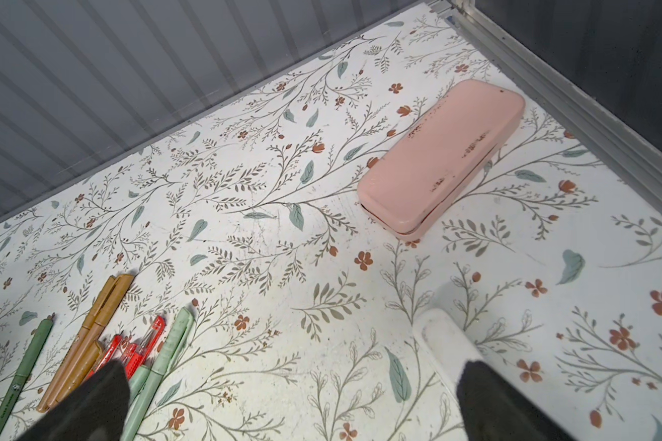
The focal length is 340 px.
[request] After a 10 centimetres push forward along its pointing axis, is the end effector still shy of the pink case seen at x=416, y=180?
[reply] yes
[request] Is the target, the pink case seen at x=416, y=180, left or right of where the fingers are?
[reply] right
